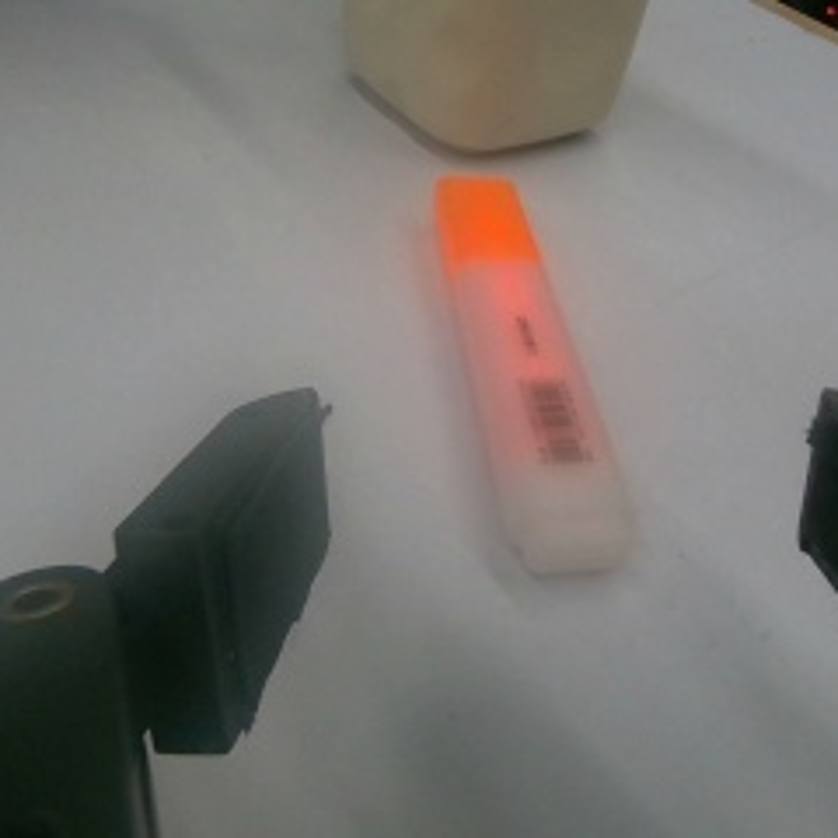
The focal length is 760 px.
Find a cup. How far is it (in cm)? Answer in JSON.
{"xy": [494, 64], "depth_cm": 22.3}
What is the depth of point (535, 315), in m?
0.174
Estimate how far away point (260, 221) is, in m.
0.206
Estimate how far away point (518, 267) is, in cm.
18.5
